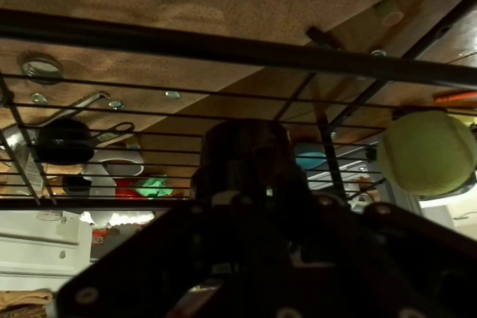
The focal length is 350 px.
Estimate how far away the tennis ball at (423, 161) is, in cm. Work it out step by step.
Real size ≈ 6.4 cm
Edge pixels: (407, 192), (449, 114)
Apparent size = √((449 − 407)² + (192 − 114)²) = 89 px
Depth = focal length × real size ÷ apparent size = 350 × 6.4 ÷ 89 = 25.2 cm
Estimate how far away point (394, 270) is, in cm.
8.5
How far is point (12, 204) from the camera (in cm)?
40.1
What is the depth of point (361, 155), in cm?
62.1
